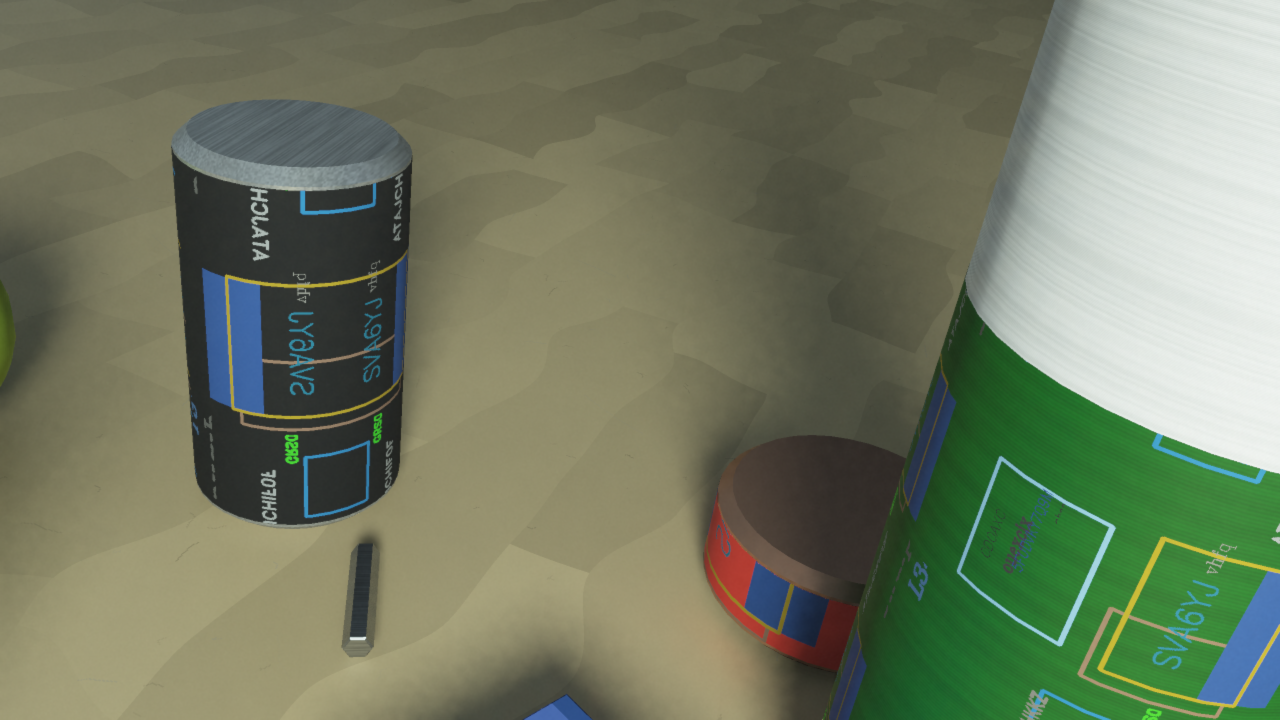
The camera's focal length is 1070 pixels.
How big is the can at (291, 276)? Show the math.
Physical span ≈ 13.2 cm
Endpoints: (291, 100), (291, 528)
Apparent span = 528 − 100 = 428 px
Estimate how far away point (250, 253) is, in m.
0.29
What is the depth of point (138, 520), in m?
0.34
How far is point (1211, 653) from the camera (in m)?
0.17
